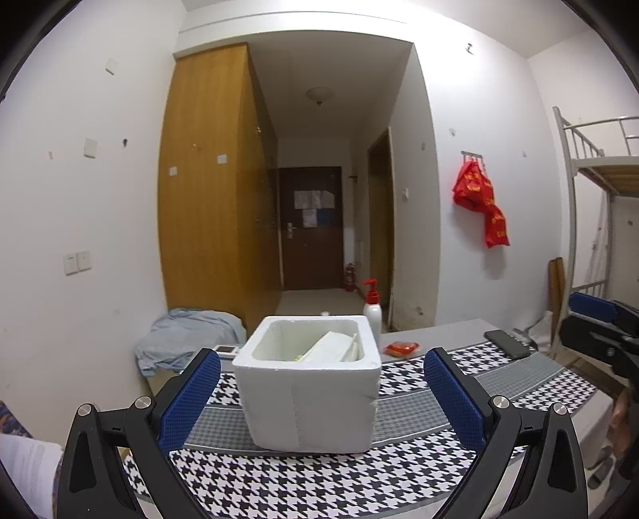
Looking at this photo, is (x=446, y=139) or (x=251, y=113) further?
(x=251, y=113)

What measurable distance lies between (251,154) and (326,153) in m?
2.331

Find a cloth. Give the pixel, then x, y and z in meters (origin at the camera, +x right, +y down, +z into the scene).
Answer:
(319, 479), at (-0.002, 0.271, 0.248)

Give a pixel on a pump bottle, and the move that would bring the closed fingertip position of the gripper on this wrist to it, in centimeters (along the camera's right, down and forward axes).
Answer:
(372, 307), offset (11.0, 2.9, 39.1)

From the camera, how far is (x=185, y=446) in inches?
11.14

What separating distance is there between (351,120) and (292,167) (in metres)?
1.283

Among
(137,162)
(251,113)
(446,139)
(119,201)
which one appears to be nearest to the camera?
(119,201)

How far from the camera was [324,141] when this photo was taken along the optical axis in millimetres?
3679

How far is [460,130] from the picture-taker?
127.7 cm

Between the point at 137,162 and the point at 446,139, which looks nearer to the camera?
the point at 137,162

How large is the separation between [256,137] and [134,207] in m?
1.309

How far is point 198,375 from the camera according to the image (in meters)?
0.087

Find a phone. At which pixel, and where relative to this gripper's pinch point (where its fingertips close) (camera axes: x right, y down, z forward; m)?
(507,343), offset (0.517, 0.146, 0.390)

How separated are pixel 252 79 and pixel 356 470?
236.0cm

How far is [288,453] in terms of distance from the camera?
0.297 meters

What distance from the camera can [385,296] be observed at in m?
2.980

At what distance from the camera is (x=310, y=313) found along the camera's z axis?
9.958ft

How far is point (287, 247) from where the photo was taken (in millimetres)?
3992

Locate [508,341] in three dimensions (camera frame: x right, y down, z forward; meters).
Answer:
(0.524, 0.178, 0.528)

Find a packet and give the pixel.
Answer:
(401, 348)

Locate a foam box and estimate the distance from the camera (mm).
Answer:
(307, 391), 267 mm

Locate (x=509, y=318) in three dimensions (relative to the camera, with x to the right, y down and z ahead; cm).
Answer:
(156.6, 33.8, 159.2)
